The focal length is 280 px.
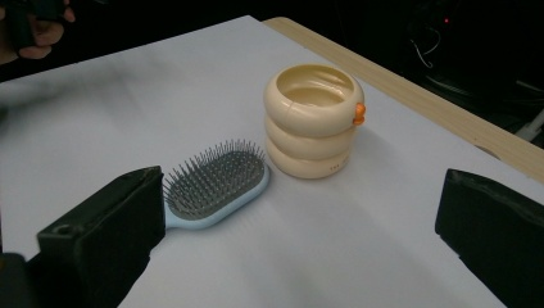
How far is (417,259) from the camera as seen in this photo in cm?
25.5

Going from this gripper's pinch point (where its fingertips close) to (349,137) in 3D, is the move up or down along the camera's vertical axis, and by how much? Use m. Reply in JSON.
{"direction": "up", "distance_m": 0.023}

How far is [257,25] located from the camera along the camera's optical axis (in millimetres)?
624

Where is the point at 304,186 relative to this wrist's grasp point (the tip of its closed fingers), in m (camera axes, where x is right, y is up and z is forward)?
(0.028, -0.031, 0.203)

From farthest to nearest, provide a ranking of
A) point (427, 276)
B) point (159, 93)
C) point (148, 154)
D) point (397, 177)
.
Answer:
point (159, 93) → point (148, 154) → point (397, 177) → point (427, 276)

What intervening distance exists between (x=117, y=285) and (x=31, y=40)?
0.418 meters

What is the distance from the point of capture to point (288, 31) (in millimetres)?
633

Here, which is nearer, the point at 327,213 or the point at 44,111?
the point at 327,213

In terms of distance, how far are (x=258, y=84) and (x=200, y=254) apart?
29.0 cm

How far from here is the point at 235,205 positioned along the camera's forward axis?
281mm

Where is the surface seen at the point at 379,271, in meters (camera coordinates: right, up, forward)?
(0.096, -0.105, 0.249)

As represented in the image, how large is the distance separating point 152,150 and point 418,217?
0.322m

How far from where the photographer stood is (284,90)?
12.25 inches

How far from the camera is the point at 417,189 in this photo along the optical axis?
0.310 metres

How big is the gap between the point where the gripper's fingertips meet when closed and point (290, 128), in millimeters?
160

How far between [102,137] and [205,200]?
0.678 feet

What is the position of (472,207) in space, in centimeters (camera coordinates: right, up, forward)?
(5.0, -1.3, 6.9)

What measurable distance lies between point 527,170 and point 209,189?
39.2cm

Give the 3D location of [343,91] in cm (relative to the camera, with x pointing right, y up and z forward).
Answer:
(7.9, 6.9, 30.9)

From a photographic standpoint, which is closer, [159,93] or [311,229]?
[311,229]

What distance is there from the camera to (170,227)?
273 millimetres

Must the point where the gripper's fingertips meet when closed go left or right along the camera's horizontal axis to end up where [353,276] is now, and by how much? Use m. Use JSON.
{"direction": "right", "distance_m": 0.064}

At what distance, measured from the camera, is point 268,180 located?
32.2 centimetres

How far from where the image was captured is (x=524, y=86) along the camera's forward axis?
4.462 ft

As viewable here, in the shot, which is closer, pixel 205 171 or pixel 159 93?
pixel 205 171

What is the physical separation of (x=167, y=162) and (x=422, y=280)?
11.73 inches

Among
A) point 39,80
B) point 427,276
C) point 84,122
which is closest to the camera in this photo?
point 427,276
